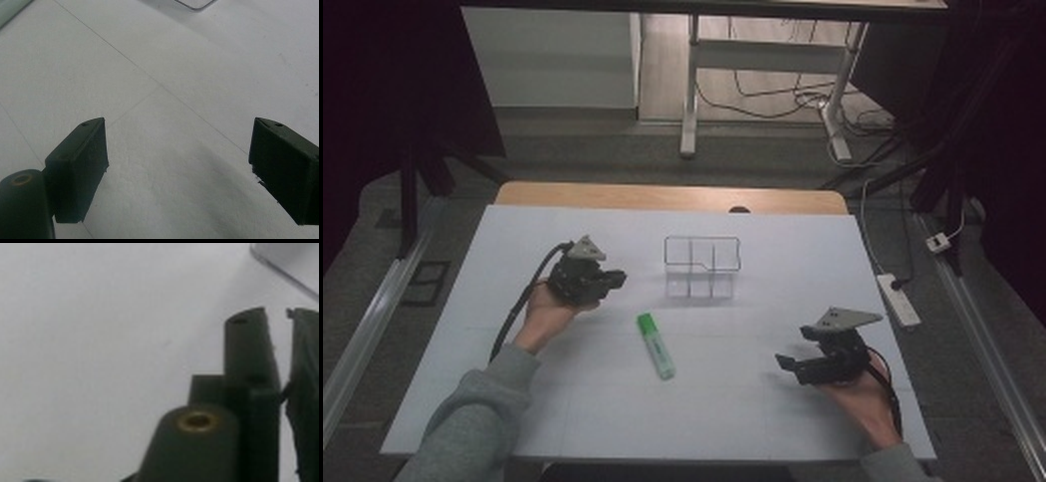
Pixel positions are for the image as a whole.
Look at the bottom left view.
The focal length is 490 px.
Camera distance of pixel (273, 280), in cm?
~20.7 cm
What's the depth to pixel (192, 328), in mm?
~198 mm
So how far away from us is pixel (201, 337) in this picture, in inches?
~7.7 in
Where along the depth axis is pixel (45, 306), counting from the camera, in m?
~0.213 m
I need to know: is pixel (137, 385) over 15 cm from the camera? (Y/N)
Y
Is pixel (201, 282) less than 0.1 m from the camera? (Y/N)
N
